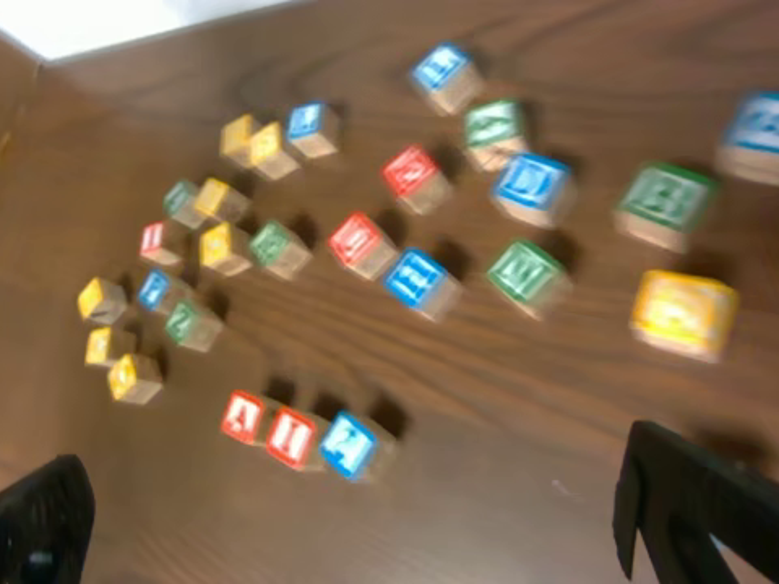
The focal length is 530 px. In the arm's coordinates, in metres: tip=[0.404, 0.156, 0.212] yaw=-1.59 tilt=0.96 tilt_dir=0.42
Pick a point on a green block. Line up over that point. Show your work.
Green block: at (671, 193)
Going straight down, the gripper lands at: (565, 506)
Offset right in the picture ≈ 0.077 m
Offset up in the picture ≈ 0.143 m
Picture right, in the arm's axes = (cos(yaw), sin(yaw)) = (cos(-1.59), sin(-1.59)) = (-0.019, -1.000)
Picture up, in the arm's axes = (-sin(yaw), cos(yaw)) = (1.000, -0.019)
Move = offset right × picture right + offset up × picture up = 0.077 × (-0.019, -1.000) + 0.143 × (1.000, -0.019) = (0.142, -0.080) m
Target = tip + move = (0.404, 0.156) + (0.142, -0.080) = (0.546, 0.076) m
Distance to move = √(0.142² + (-0.080)²) = 0.163 m
Already lined up (within 0.02 m)? 0.163 ≥ 0.02, so no
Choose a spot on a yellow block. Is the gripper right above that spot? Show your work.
Yellow block: at (216, 242)
Going straight down, the gripper lands at: (565, 506)
Offset right in the picture ≈ -0.234 m
Offset up in the picture ≈ 0.201 m
Picture right, in the arm's axes = (cos(yaw), sin(yaw)) = (cos(-1.59), sin(-1.59)) = (-0.019, -1.000)
Picture up, in the arm's axes = (-sin(yaw), cos(yaw)) = (1.000, -0.019)
Move = offset right × picture right + offset up × picture up = -0.234 × (-0.019, -1.000) + 0.201 × (1.000, -0.019) = (0.205, 0.230) m
Target = tip + move = (0.404, 0.156) + (0.205, 0.230) = (0.609, 0.386) m
Distance to move = √(0.205² + 0.230²) = 0.308 m
Lined up (within 0.02 m)? 0.308 ≥ 0.02, so no
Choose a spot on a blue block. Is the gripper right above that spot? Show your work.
Blue block: at (349, 443)
Going straight down, the gripper lands at: (565, 506)
Offset right in the picture ≈ -0.111 m
Offset up in the picture ≈ 0.035 m
Picture right, in the arm's axes = (cos(yaw), sin(yaw)) = (cos(-1.59), sin(-1.59)) = (-0.019, -1.000)
Picture up, in the arm's axes = (-sin(yaw), cos(yaw)) = (1.000, -0.019)
Move = offset right × picture right + offset up × picture up = -0.111 × (-0.019, -1.000) + 0.035 × (1.000, -0.019) = (0.037, 0.110) m
Target = tip + move = (0.404, 0.156) + (0.037, 0.110) = (0.441, 0.266) m
Distance to move = √(0.037² + 0.110²) = 0.116 m
Lined up (within 0.02 m)? 0.116 ≥ 0.02, so no
